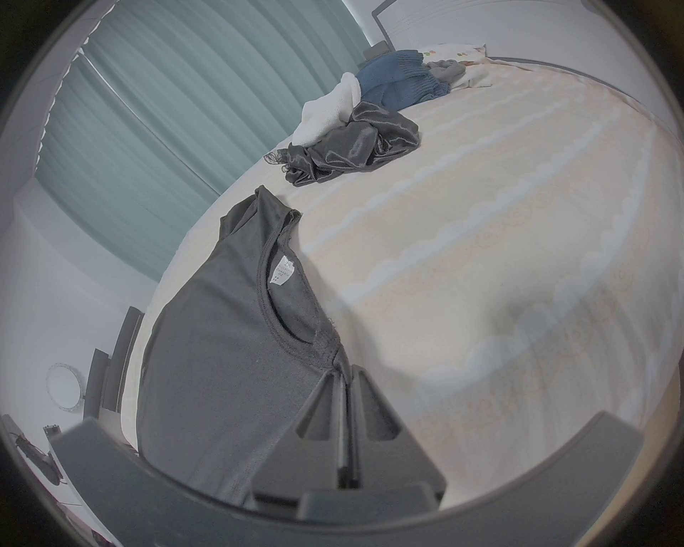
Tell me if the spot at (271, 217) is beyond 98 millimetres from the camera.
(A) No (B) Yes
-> B
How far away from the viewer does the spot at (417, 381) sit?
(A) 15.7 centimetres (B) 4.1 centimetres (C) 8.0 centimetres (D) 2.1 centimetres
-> C
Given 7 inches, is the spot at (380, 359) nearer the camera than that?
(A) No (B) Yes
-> B
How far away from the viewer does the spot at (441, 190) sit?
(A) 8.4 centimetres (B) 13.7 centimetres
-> B
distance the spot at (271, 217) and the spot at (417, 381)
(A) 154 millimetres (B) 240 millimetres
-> B
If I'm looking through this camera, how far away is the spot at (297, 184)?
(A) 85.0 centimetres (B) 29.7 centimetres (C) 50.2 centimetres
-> B
